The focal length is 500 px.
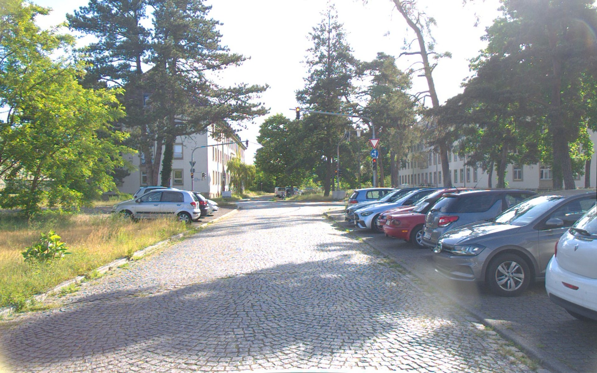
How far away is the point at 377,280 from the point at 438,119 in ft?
60.2

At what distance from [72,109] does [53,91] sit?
5.64 feet

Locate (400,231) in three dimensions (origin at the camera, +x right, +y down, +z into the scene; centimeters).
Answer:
(250, 118, 1294)

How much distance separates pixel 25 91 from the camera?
21.3 m

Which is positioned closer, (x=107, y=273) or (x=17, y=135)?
(x=107, y=273)

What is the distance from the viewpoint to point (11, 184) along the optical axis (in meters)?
20.1

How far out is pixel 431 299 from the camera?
7437mm

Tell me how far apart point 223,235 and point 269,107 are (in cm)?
2573

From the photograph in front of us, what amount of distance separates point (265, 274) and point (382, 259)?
3412 mm

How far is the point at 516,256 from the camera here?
23.8ft

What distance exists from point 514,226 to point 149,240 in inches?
386

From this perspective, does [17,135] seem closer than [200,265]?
No

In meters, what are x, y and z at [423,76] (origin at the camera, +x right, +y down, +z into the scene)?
(9.11, -7.75, 38.26)

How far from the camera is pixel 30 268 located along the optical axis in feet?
28.0

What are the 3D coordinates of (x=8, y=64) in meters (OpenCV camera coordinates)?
(-11.87, -4.55, 20.19)

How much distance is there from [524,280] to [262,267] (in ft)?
15.3

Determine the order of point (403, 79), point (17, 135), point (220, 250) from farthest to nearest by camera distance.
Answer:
point (403, 79), point (17, 135), point (220, 250)

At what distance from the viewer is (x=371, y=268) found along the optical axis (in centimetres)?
986

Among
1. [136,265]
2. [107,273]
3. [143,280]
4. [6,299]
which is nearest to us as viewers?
[6,299]

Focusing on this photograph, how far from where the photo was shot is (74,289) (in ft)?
26.8

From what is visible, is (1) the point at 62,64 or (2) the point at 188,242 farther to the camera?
(1) the point at 62,64

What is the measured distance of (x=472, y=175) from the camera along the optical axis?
78.1 m

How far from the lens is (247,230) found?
18401 mm
